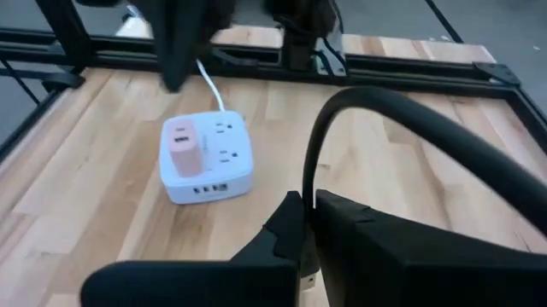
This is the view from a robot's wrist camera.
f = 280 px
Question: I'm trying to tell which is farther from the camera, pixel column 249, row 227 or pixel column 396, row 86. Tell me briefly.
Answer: Farther: pixel column 396, row 86

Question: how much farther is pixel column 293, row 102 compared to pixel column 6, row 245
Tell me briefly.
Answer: Roughly 162 mm farther from the camera.

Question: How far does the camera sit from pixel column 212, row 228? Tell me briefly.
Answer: 298 mm or so.

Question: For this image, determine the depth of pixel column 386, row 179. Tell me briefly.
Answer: The depth is 352 mm.

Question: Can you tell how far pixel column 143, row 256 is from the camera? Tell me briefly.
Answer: Roughly 276 mm.

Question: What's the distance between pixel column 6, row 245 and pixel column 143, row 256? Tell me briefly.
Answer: Roughly 137 mm in a straight line.

